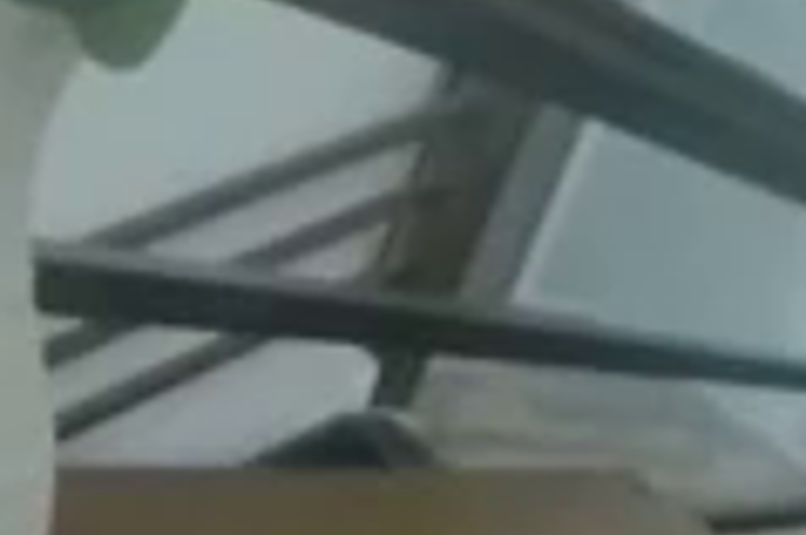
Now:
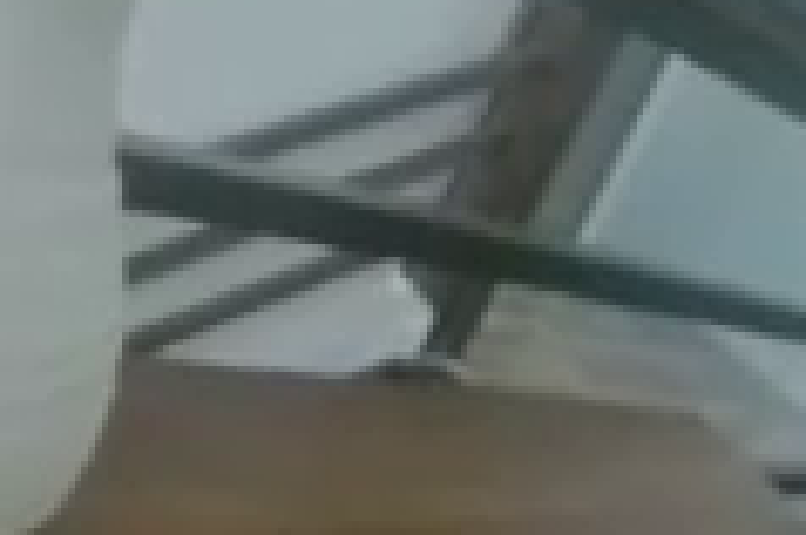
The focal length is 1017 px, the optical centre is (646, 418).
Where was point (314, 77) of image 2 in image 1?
[242, 143]
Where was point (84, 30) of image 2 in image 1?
out of view
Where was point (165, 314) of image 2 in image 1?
[101, 389]
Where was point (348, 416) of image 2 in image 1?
[290, 511]
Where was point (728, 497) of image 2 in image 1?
out of view
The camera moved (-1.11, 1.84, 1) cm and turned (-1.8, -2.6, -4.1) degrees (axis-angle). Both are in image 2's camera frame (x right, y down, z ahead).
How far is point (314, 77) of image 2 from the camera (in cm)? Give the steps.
Match in image 1: (242, 143)
Lens distortion: too large to triangulate
Depth ≈ 212.9 cm
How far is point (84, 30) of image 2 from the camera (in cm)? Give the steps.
Match in image 1: out of view, so can't triangulate
Depth ≈ 23.1 cm
